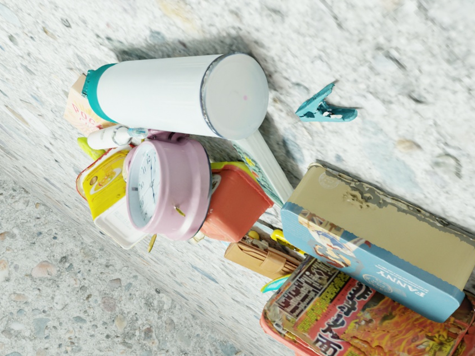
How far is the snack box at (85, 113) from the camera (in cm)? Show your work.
Opposite edges: (79, 75), (110, 126)
Real span across the view ≈ 8.4 cm
Span in pixels = √((110 - 79)² + (126 - 75)²) = 60 px
Focal length ≈ 510 px
Distance from the camera = focal length × real span / span in pixels = 510 × 8.4 / 60 = 71.4 cm
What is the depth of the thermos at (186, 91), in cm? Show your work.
Opposite edges: (81, 93), (268, 93)
Real span across the view ≈ 17.3 cm
Span in pixels = 268 - 81 = 187 px
Distance from the camera = focal length × real span / span in pixels = 510 × 17.3 / 187 = 47.2 cm
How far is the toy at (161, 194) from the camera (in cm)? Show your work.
Opposite edges: (169, 142), (169, 239)
Real span across the view ≈ 13.1 cm
Span in pixels = 239 - 142 = 97 px
Distance from the camera = focal length × real span / span in pixels = 510 × 13.1 / 97 = 68.9 cm
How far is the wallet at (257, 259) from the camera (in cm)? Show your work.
Opposite edges: (229, 244), (292, 272)
Real span across the view ≈ 10.6 cm
Span in pixels = √((292 - 229)² + (272 - 244)²) = 69 px
Distance from the camera = focal length × real span / span in pixels = 510 × 10.6 / 69 = 78.3 cm
